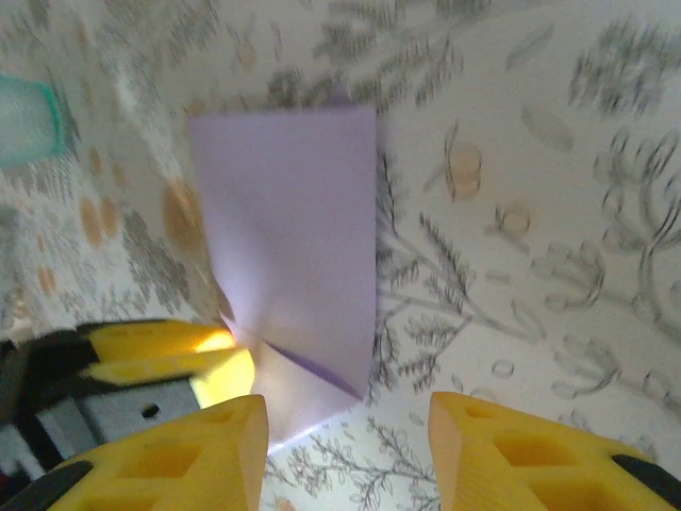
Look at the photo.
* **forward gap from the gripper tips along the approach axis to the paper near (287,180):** 85 millimeters
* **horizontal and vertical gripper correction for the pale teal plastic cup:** left 225 millimeters, up 30 millimeters
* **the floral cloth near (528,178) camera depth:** 100 millimeters
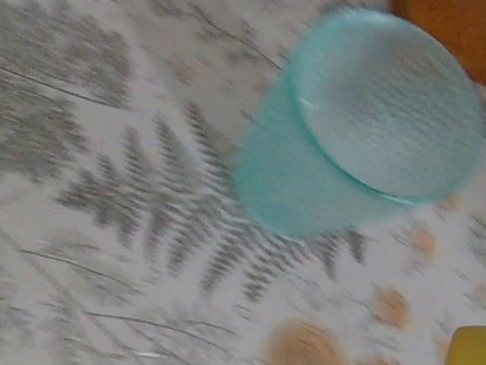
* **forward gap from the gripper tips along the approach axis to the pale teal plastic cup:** 123 millimeters
